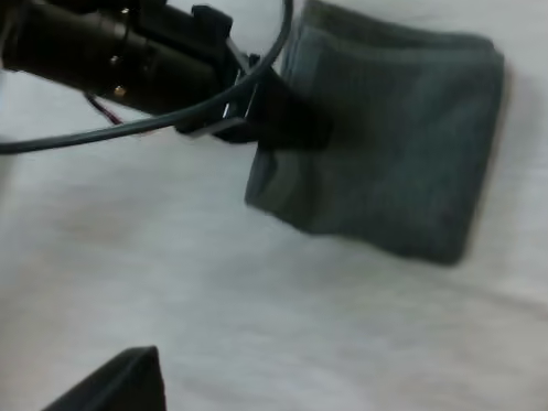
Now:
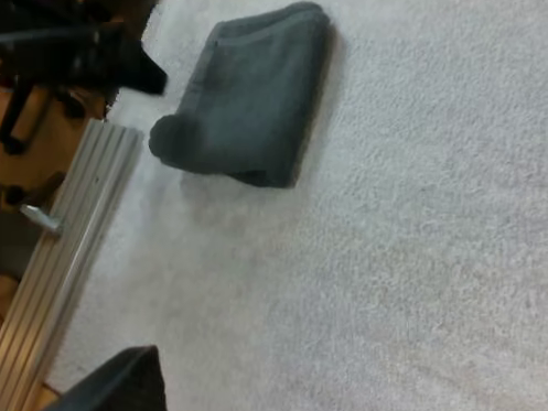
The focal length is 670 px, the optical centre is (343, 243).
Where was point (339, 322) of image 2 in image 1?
[229, 323]
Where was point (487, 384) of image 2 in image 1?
[367, 370]
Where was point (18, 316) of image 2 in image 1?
out of view
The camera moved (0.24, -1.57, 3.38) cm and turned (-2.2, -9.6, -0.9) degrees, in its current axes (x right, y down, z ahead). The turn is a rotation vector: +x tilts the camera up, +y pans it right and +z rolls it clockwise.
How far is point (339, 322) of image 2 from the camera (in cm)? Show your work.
Same point in image 1: (229, 323)
Lens distortion: small
Corrected for the turn = (229, 323) rotated by (2.2, 9.6, 0.9) degrees = (342, 295)
Parallax in y = 295 - 322 = -27 px
Pixels from centre = 295 - 243 = 52 px
Depth = (focal length · move down - pixels from centre · move ahead) / parallax = (670 · (-1.57) - 52 · 3.38) / (-27) = (-1051.9 - 175.76) / (-27) = -1227.66 / (-27) = 45.5 cm
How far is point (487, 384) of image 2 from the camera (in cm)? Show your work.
Same point in image 1: (367, 370)
Lens distortion: small
Corrected for the turn = (367, 370) rotated by (2.2, 9.6, 0.9) degrees = (479, 347)
Parallax in y = 347 - 384 = -37 px
Pixels from centre = 347 - 243 = 104 px
Depth = (focal length · move down - pixels from centre · move ahead) / parallax = (670 · (-1.57) - 104 · 3.38) / (-37) = (-1051.9 - 351.52) / (-37) = -1403.42 / (-37) = 37.9 cm
